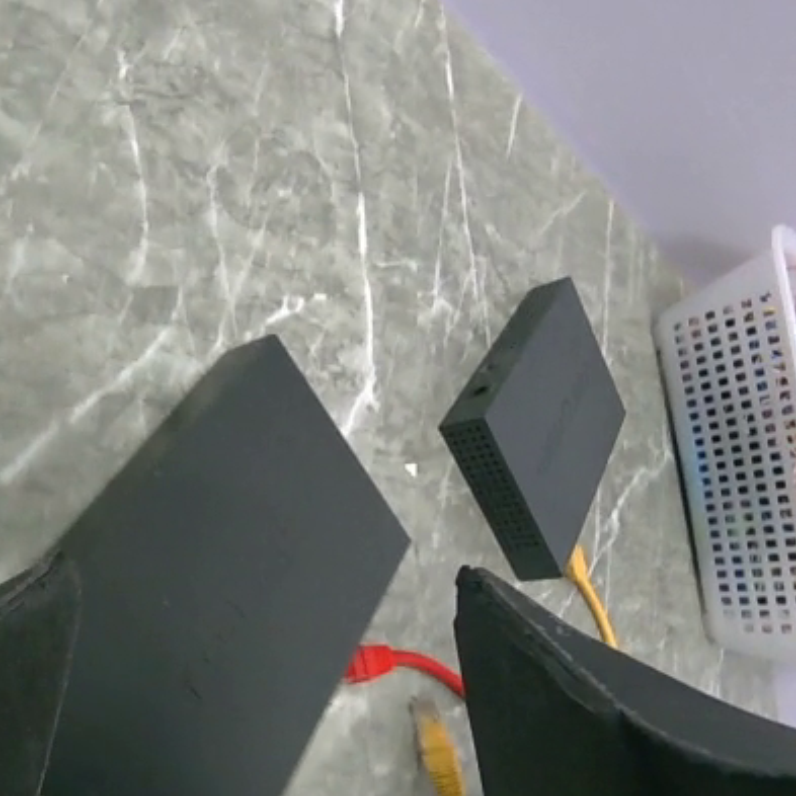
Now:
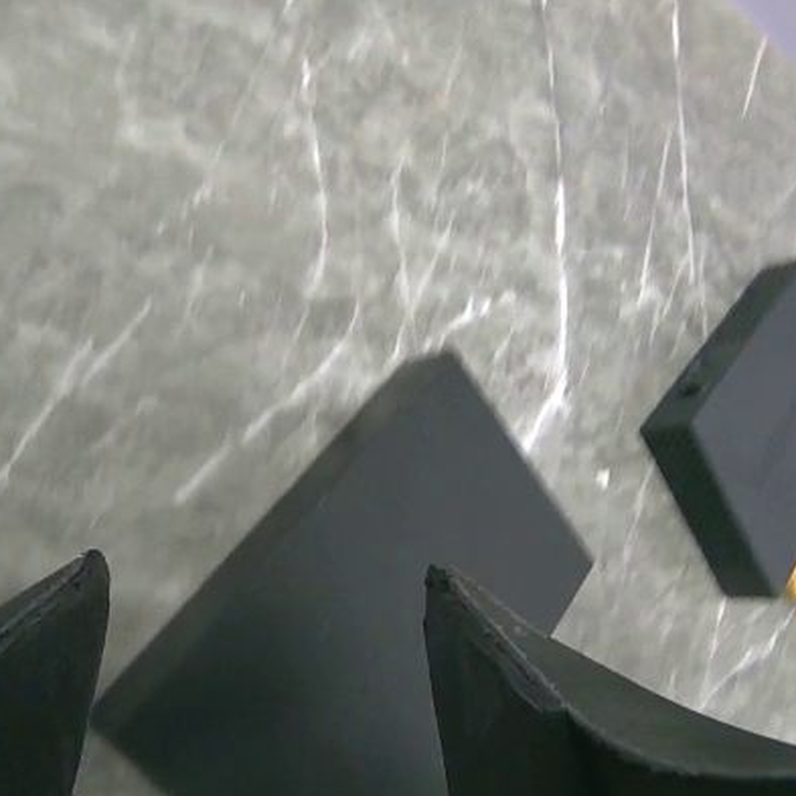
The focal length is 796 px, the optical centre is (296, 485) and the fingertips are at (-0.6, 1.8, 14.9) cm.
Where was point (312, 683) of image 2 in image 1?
[156, 663]
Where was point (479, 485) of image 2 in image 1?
[305, 466]
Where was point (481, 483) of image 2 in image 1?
[307, 464]
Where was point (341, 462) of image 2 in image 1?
[171, 442]
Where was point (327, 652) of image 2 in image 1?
[168, 631]
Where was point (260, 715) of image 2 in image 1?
[102, 696]
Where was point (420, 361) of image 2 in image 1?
[244, 346]
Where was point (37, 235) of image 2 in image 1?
out of view
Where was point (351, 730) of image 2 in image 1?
[195, 710]
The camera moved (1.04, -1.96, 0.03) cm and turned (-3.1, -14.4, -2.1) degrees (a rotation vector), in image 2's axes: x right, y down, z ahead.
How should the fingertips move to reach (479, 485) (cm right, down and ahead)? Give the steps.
Same point in image 1: (305, 466)
Lens distortion: small
Corrected for the turn = (305, 466) rotated by (3.1, 14.4, 2.1) degrees = (512, 425)
Shift in y = 425 - 485 = -60 px
Pixels from centre = 425 - 485 = -60 px
Depth = (focal length * move down - pixels from centre * move ahead) / shift = (796 * (-1.96) - (-60) * 0.03) / (-60) = (-1560.16 - (-1.8)) / (-60) = -1558.36 / (-60) = 26.0 cm
Right of the camera = (x - centre x) * depth / focal length = (479 - 296) * 26.0 / 796 = 6.0 cm
Down from the camera = (y - centre y) * depth / focal length = (485 - 485) * 26.0 / 796 = 0.0 cm
From the fingertips = (right, down, depth) - fingertips = (6.0, 0.0, 26.0) - (-0.6, 1.8, 14.9) = (6.6, -1.8, 11.1) cm
Is that point where the fingertips would close? no
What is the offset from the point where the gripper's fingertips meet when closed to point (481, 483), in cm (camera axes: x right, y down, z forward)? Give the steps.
Same point in image 1: (307, 464)
Lens distortion: small
Corrected for the turn = (307, 464) rotated by (3.1, 14.4, 2.1) degrees = (514, 423)
Shift in y = 423 - 483 = -60 px
Pixels from centre = 423 - 485 = -62 px
Depth = (focal length * move down - pixels from centre * move ahead) / shift = (796 * (-1.96) - (-62) * 0.03) / (-60) = (-1560.16 - (-1.86)) / (-60) = -1558.3 / (-60) = 26.0 cm
Right of the camera = (x - centre x) * depth / focal length = (481 - 296) * 26.0 / 796 = 6.0 cm
Down from the camera = (y - centre y) * depth / focal length = (483 - 485) * 26.0 / 796 = -0.1 cm
From the fingertips = (right, down, depth) - fingertips = (6.0, -0.1, 26.0) - (-0.6, 1.8, 14.9) = (6.6, -1.9, 11.1) cm
Is that point where the fingertips would close? no
